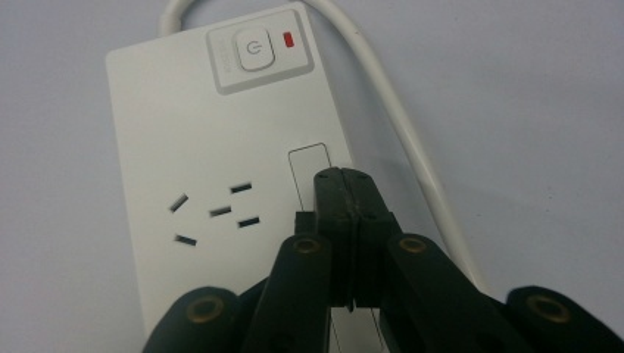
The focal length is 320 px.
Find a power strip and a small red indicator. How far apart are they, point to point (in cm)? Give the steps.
Power strip: pixel (230, 136), depth ≈ 12.1 cm
Small red indicator: pixel (289, 40), depth ≈ 12.6 cm
Offset across the image ≈ 4.4 cm
Depth offset = 12.6 - 12.1 = 0.5 cm
Straight-line distance = sqrt(offset across the image^2 + depth offset^2) = sqrt(4.4^2 + 0.5^2) = 4.4 cm
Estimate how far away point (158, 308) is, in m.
0.109
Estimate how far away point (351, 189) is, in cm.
8.7
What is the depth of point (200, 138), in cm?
12.1
